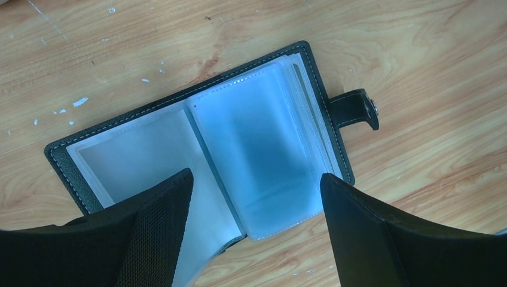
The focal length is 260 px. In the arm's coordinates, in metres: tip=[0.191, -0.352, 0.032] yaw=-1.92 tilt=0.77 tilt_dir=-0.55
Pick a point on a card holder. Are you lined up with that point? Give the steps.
Card holder: pixel (245, 128)
Spot straight below the gripper: (254, 175)
Error right in the picture ≈ -0.007 m
Error up in the picture ≈ 0.028 m
Picture right, in the arm's axes = (cos(yaw), sin(yaw)) = (cos(-1.92), sin(-1.92)) = (-0.342, -0.940)
Picture up, in the arm's axes = (-sin(yaw), cos(yaw)) = (0.940, -0.342)
Move = error right * picture right + error up * picture up = -0.007 * (-0.342, -0.940) + 0.028 * (0.940, -0.342) = (0.029, -0.003) m
Goal = tip + move = (0.191, -0.352) + (0.029, -0.003) = (0.220, -0.355) m
Distance to move = sqrt(0.029^2 + (-0.003)^2) = 0.029 m
Lined up (within 0.02 m)? 0.029 >= 0.02, so no
